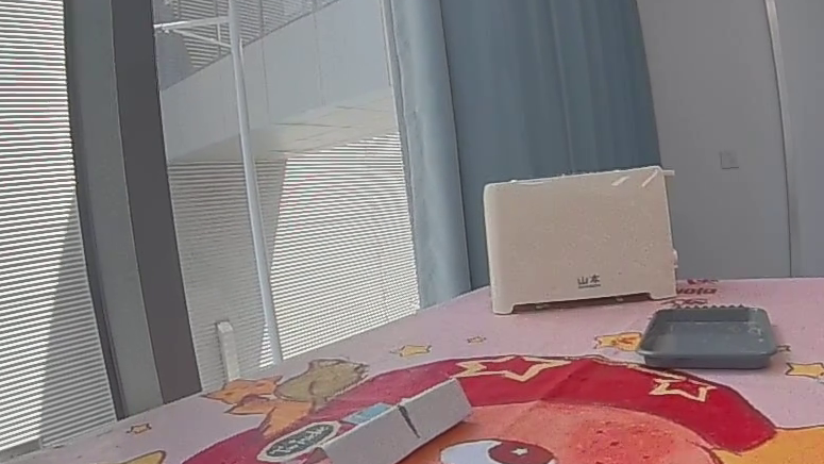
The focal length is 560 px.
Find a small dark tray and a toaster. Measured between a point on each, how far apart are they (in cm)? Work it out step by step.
Small dark tray: pixel (687, 337), depth ≈ 40.8 cm
Toaster: pixel (588, 235), depth ≈ 63.2 cm
Gap in the image plane ≈ 9.6 cm
Depth gap = 63.2 - 40.8 = 22.4 cm
Straight-line distance = sqrt(gap in the image plane^2 + depth gap^2) = sqrt(9.6^2 + 22.4^2) = 24.4 cm
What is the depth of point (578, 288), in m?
0.633
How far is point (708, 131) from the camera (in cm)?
250.8
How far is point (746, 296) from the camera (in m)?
0.573
